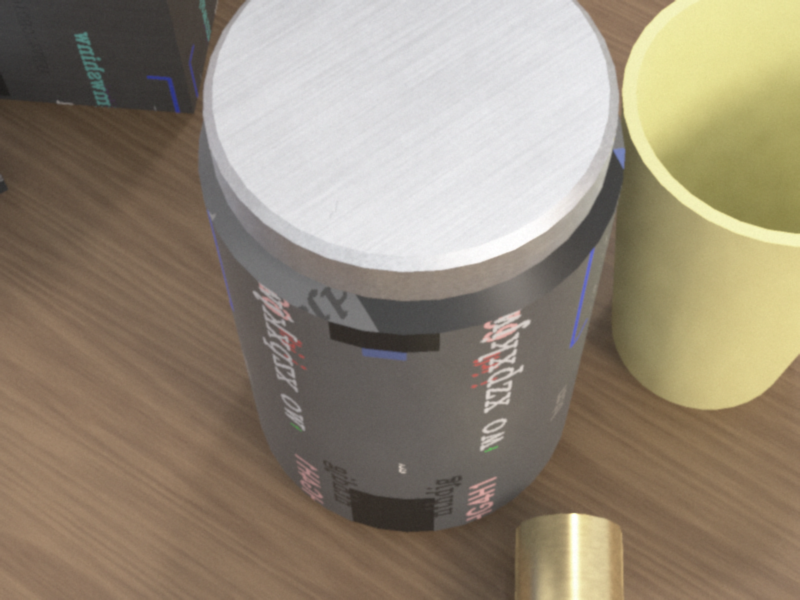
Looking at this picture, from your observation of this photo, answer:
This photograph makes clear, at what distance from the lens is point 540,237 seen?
249mm

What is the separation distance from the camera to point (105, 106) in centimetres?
43.2

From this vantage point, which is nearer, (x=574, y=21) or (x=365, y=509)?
(x=574, y=21)

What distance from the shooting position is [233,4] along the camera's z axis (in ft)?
1.483

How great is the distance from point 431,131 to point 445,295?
3.1 centimetres

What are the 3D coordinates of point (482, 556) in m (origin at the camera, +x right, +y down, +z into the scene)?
(0.022, 0.068, 0.362)

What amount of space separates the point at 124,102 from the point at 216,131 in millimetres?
182

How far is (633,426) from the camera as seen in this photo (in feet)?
1.245

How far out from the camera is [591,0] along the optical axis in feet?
1.480

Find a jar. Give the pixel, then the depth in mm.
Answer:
(411, 239), 245 mm

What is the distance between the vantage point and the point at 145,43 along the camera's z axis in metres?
0.401

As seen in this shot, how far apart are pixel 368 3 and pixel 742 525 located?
0.180 meters

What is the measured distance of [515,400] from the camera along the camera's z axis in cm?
30.1

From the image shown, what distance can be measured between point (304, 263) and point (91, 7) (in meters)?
0.171

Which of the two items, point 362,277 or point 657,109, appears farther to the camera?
point 657,109

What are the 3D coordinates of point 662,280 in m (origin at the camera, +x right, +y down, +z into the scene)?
(0.062, -0.005, 0.324)

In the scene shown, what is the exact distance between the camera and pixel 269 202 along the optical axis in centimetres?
25.0

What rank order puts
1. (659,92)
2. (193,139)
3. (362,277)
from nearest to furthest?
(362,277) → (659,92) → (193,139)
